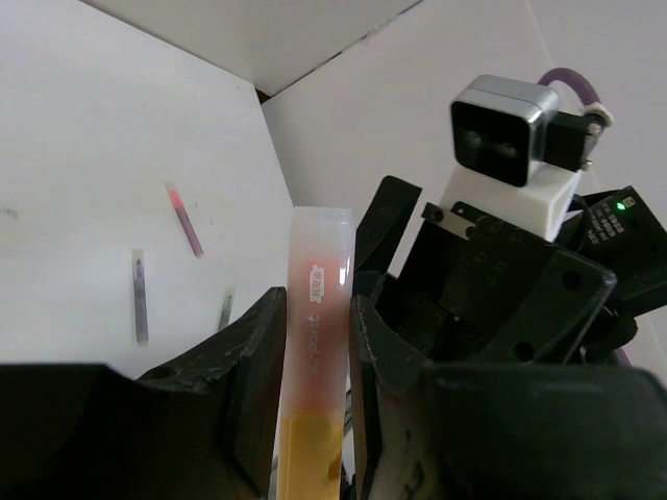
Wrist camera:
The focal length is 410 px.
camera-to-surface at 322,233 distance: 14.0 centimetres
depth at the surface at 335,226: 14.0 centimetres
the surface at 440,47 vs the surface at 316,465 closest: The surface at 316,465
the surface at 579,257 depth: 15.6 centimetres
depth of the surface at 633,18: 63.1 centimetres
camera-to-surface at 317,463 distance: 15.3 centimetres
true distance the surface at 633,18 to the surface at 335,226: 76.6 centimetres
